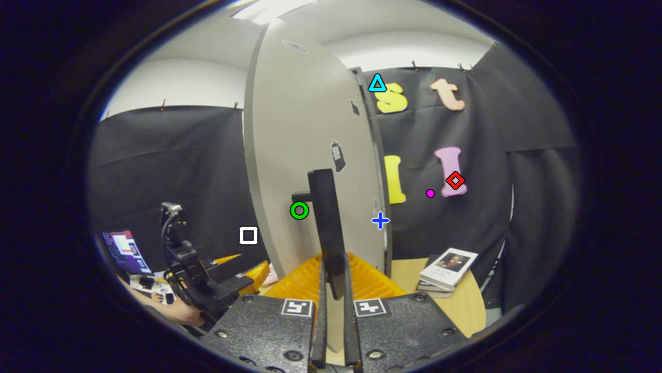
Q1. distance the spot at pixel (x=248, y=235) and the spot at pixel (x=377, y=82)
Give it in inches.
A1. 48.6 in

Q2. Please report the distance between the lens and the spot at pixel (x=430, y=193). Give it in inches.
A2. 29.7 in

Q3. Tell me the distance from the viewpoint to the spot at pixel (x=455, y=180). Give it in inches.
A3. 27.1 in

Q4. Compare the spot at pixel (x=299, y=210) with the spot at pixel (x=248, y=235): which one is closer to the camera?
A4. The spot at pixel (x=299, y=210)

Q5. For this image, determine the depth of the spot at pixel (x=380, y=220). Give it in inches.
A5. 15.9 in

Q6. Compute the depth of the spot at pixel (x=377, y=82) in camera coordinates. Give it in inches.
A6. 32.2 in

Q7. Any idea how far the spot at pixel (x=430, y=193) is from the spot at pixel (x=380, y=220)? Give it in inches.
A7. 20.6 in

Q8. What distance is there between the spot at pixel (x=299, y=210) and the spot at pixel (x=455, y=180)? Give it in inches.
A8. 34.1 in

